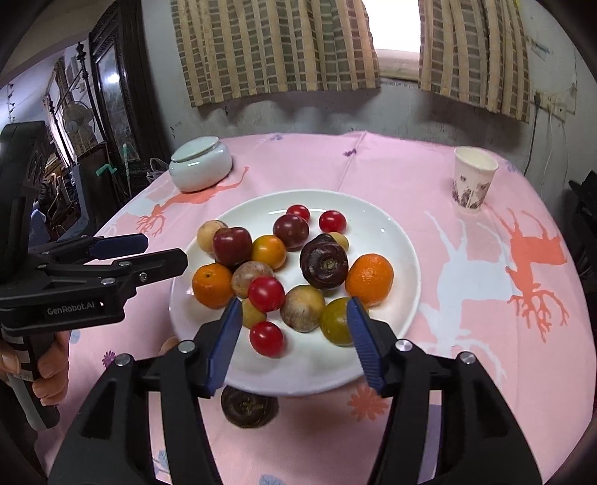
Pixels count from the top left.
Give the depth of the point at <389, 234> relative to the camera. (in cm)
Roughly 24.1 cm
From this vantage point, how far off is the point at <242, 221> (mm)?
Roughly 304 mm
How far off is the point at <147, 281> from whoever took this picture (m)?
Roughly 0.114 m
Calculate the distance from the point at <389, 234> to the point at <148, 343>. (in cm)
Roughly 30.3 cm
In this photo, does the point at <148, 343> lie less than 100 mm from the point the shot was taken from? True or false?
False
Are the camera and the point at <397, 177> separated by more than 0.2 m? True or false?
True
